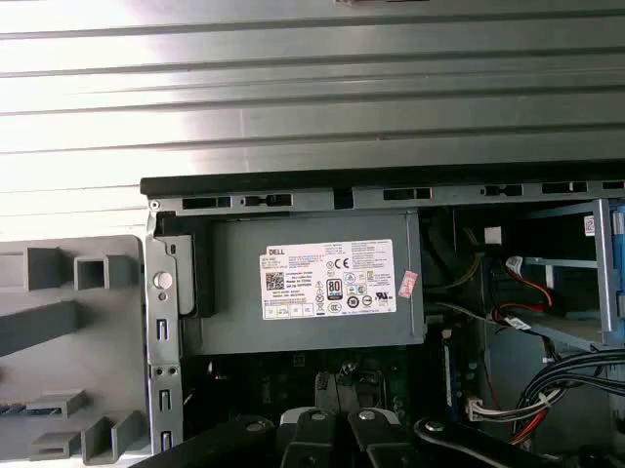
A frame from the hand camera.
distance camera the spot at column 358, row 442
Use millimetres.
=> 104
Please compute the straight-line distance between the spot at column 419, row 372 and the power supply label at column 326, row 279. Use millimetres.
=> 195
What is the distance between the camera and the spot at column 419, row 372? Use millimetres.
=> 362
